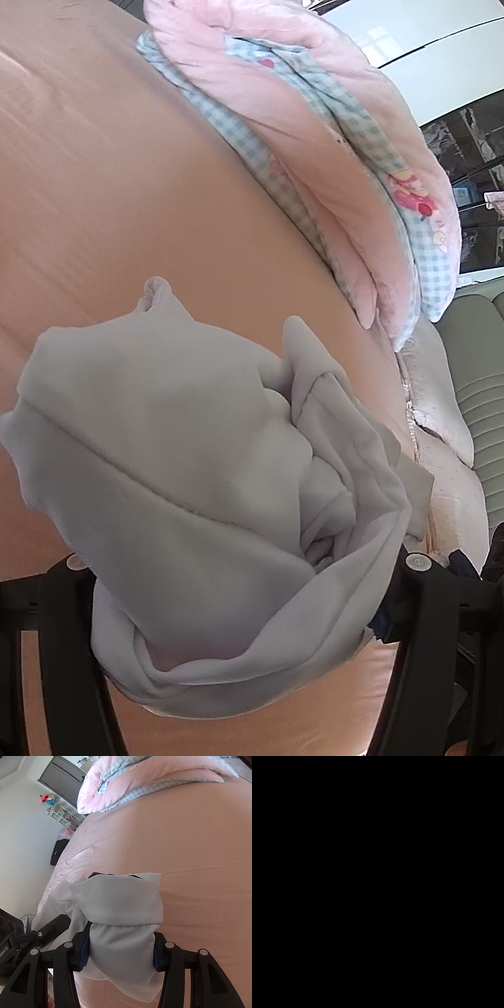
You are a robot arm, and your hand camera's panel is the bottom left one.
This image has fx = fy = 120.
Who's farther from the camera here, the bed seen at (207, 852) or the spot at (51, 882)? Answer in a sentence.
Seen from the camera, of the bed seen at (207, 852) and the spot at (51, 882) the further one is the spot at (51, 882).
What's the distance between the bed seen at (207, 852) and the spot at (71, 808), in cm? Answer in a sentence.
As the crow flies, the bed seen at (207, 852) to the spot at (71, 808) is 287.8 cm.
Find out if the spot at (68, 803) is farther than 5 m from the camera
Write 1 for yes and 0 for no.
0
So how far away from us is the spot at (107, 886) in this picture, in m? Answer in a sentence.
The estimated depth of the spot at (107, 886) from the camera is 0.086 m.
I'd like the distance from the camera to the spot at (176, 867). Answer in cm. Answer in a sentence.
Measured from the camera, the spot at (176, 867) is 22.3 cm away.
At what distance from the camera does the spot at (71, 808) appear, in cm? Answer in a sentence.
The distance from the camera to the spot at (71, 808) is 212.4 cm.
